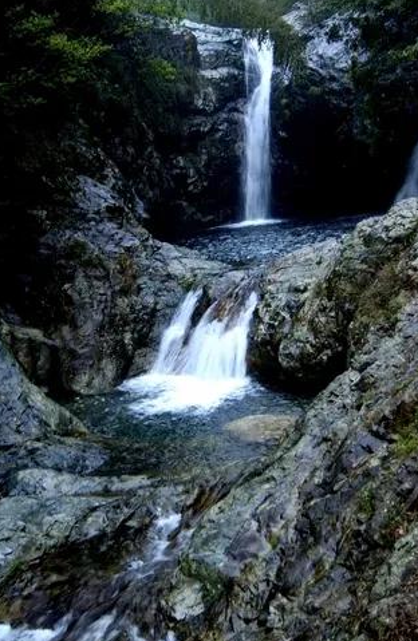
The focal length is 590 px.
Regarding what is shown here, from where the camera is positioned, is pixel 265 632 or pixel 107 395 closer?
pixel 265 632

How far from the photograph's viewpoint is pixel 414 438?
16.2ft

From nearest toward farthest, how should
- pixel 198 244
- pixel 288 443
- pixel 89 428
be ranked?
pixel 288 443, pixel 89 428, pixel 198 244

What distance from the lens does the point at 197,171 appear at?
24632mm

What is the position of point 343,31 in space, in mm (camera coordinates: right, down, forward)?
(5305, -11435, 23223)

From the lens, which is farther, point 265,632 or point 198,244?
point 198,244

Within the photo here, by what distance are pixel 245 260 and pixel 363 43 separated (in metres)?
8.53

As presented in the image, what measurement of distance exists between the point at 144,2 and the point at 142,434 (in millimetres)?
12994

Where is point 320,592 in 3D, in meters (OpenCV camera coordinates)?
(0.83, 2.02, 4.38)

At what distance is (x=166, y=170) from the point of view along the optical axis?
23.6 meters

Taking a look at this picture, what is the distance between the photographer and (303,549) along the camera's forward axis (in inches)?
193

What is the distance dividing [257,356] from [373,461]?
7912mm

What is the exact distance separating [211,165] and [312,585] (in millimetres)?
22157

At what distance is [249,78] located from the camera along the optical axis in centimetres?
2558

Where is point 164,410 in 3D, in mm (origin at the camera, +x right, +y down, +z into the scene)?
(-936, 1858, 12114)

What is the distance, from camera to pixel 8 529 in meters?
7.15

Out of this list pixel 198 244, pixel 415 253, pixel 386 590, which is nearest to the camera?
pixel 386 590

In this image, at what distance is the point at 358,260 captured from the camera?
1109 centimetres

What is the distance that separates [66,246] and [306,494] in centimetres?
1121

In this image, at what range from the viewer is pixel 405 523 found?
4.31 m

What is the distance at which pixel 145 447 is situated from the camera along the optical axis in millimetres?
10110

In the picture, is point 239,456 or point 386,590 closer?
point 386,590

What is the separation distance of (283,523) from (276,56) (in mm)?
23729
